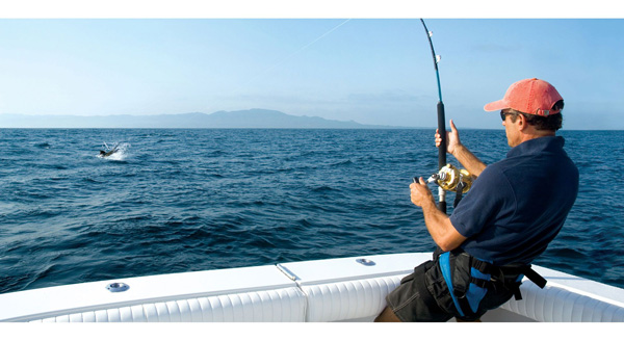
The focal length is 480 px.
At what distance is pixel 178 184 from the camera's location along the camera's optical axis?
11.7m

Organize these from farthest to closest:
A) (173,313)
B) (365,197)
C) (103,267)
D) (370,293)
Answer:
(365,197) → (103,267) → (370,293) → (173,313)

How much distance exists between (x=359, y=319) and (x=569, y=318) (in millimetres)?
1031

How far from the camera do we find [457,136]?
8.62 feet

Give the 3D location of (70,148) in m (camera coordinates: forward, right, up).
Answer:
(25.78, -13.12, 1.21)

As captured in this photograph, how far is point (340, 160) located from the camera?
60.2ft

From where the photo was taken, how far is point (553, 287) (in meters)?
2.47

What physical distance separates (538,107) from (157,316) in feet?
5.75

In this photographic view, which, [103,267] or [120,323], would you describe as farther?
[103,267]

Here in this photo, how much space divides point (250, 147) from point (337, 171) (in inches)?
594

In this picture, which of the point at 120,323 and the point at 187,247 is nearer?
the point at 120,323

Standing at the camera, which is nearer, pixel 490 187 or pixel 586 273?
pixel 490 187

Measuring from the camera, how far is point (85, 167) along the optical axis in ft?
51.8

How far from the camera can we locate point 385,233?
7238mm

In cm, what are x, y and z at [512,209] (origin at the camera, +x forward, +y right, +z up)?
(179, 75, -15)

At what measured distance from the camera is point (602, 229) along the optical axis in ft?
24.8

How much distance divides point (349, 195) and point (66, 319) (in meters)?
8.46

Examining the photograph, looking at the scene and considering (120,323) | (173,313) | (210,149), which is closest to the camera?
(120,323)

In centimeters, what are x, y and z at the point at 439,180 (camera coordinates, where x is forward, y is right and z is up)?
(231, 62, -5)

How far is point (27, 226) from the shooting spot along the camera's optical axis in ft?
24.4

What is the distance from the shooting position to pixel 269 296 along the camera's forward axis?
7.17 ft

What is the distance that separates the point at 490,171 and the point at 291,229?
18.6 ft

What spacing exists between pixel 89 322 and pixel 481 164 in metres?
1.97
